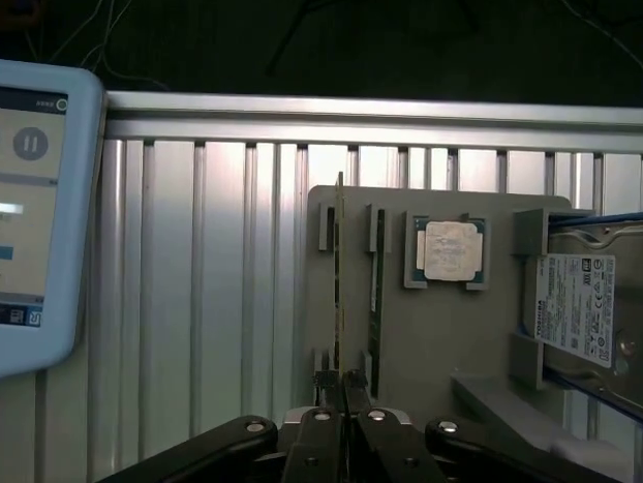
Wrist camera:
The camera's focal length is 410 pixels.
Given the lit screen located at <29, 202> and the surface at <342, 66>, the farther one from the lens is the surface at <342, 66>.
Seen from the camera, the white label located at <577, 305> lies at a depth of 0.248m.
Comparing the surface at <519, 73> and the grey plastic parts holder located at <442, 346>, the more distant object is the surface at <519, 73>.
